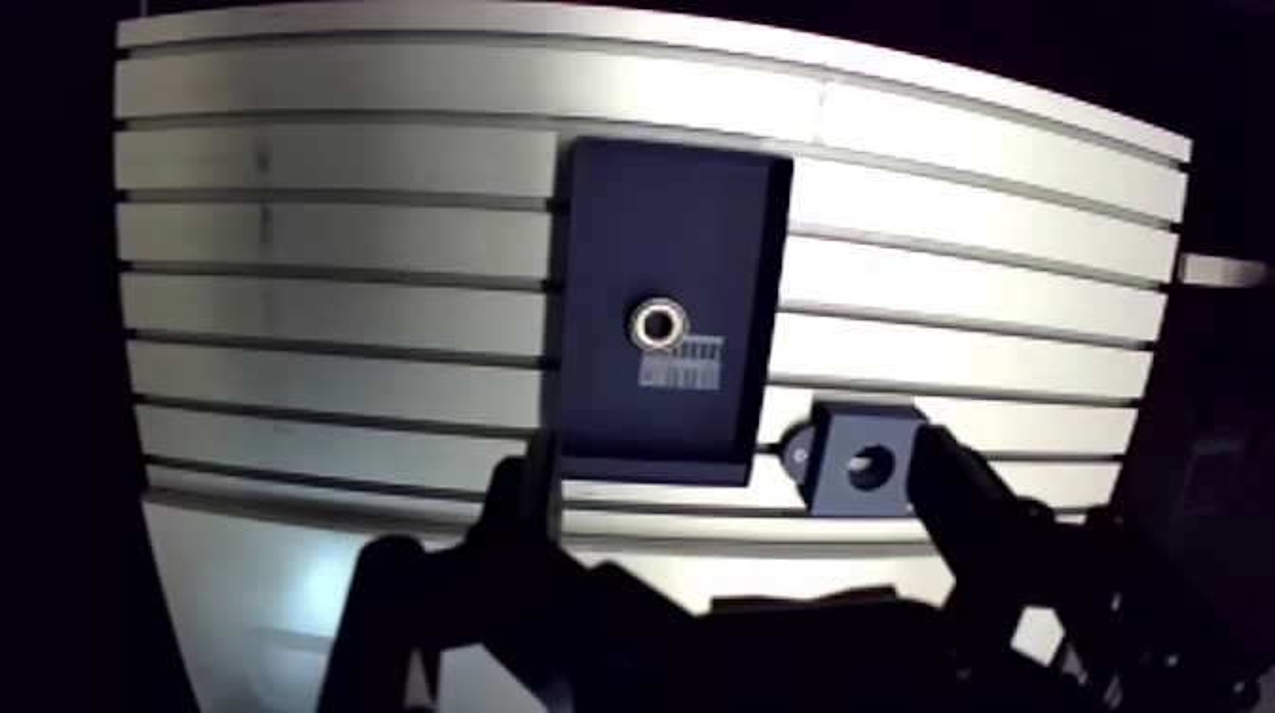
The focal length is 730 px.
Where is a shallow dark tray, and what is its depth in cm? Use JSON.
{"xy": [665, 207], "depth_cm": 42.5}
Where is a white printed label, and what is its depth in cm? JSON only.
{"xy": [683, 365], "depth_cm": 45.6}
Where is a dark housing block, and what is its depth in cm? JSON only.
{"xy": [833, 492], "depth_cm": 46.9}
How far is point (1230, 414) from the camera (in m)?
1.608
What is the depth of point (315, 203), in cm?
42.0
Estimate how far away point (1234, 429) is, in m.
1.627
